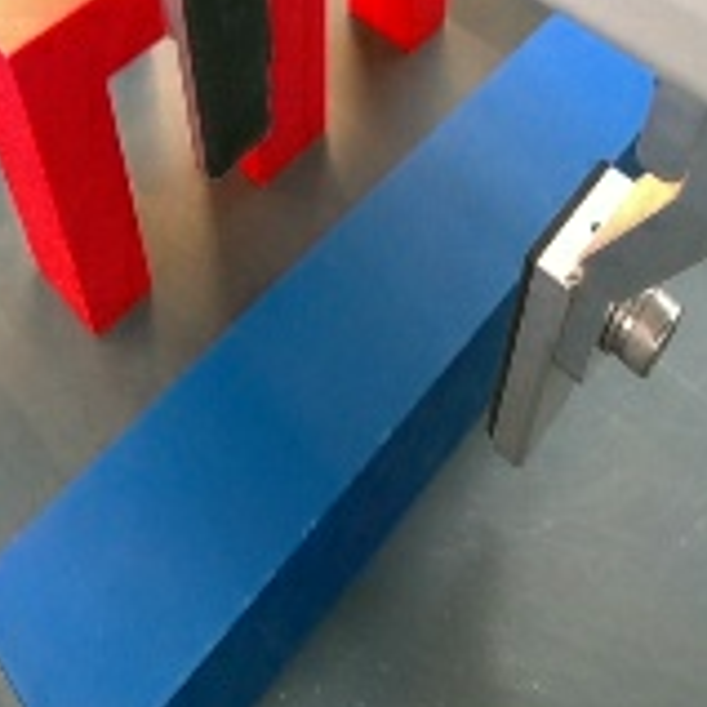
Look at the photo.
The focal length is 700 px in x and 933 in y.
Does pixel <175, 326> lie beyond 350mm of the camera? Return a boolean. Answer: false
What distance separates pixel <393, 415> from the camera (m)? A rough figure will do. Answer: roughly 0.14m
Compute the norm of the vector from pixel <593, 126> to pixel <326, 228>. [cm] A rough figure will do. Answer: roughly 8cm
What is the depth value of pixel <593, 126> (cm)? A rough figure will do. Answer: roughly 18cm
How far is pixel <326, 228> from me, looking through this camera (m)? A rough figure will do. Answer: roughly 0.21m
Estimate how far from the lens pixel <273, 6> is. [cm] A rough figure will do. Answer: roughly 19cm
